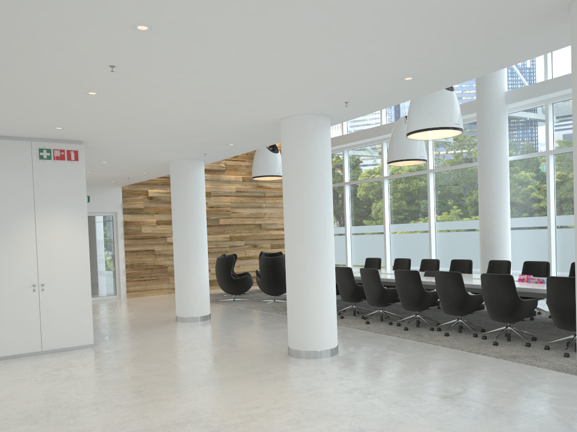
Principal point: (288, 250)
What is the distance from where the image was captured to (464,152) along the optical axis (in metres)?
12.6

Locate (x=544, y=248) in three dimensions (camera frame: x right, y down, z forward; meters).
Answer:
(5.64, -0.04, 11.02)

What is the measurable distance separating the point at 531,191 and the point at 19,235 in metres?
10.2

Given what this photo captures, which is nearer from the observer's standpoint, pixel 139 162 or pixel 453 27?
pixel 453 27

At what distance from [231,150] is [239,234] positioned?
284 inches

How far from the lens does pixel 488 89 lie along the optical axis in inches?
432

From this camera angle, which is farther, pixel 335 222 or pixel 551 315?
pixel 335 222

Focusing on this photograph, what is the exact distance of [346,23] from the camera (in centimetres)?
362

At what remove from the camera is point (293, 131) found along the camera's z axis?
6.31 meters

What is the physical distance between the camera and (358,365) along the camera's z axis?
5943mm

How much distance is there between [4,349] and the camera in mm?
6906

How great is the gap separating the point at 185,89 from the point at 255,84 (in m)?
0.73

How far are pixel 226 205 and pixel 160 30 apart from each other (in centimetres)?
1197

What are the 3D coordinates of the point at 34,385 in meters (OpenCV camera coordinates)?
(-2.85, 1.52, 5.61)

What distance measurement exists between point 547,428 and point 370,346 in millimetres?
3150

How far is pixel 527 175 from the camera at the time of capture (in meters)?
11.3

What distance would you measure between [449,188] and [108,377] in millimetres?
10000

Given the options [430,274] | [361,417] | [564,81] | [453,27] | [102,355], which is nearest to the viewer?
[453,27]

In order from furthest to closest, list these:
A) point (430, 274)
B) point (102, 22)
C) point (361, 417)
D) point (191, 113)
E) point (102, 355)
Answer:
1. point (430, 274)
2. point (102, 355)
3. point (191, 113)
4. point (361, 417)
5. point (102, 22)

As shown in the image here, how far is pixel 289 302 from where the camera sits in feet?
21.3

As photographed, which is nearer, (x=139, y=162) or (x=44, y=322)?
(x=44, y=322)

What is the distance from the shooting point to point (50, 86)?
4823mm

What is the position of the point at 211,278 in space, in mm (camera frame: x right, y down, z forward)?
(-2346, 843, 15242)
